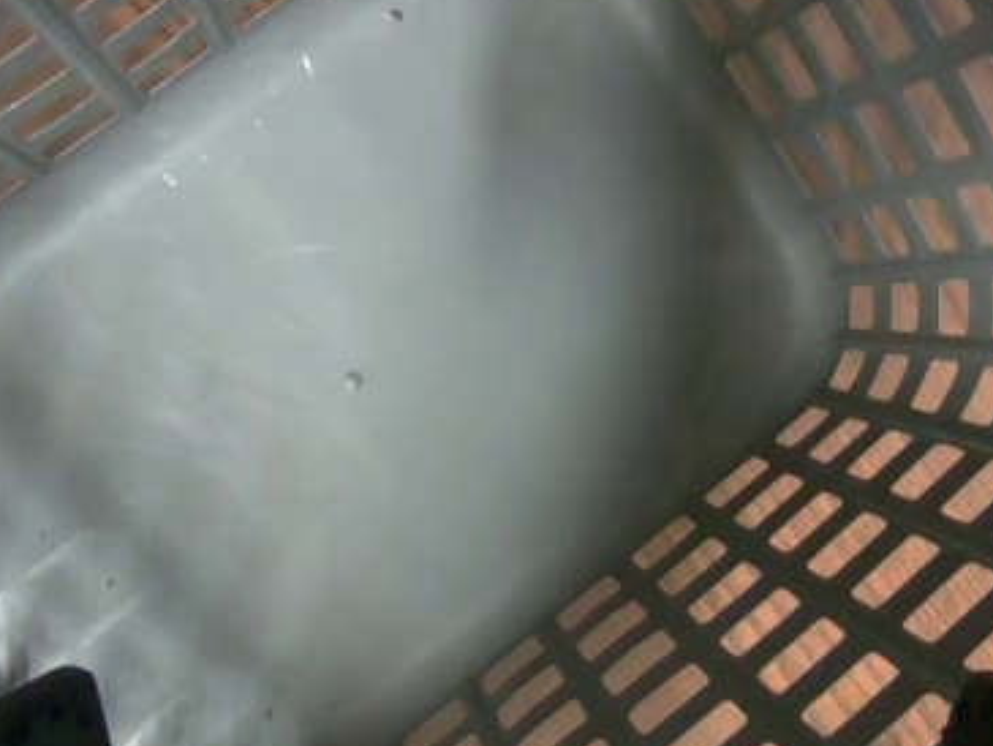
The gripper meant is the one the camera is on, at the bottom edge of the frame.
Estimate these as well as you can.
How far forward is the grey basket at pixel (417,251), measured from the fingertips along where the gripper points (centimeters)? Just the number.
22.4
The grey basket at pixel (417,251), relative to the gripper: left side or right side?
left
